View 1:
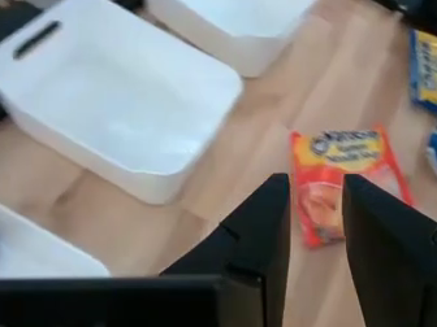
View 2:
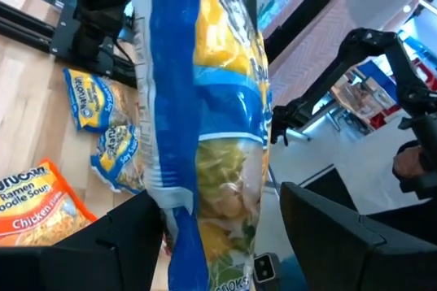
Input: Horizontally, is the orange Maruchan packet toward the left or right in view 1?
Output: right
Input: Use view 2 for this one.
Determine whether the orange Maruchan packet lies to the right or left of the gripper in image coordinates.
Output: left
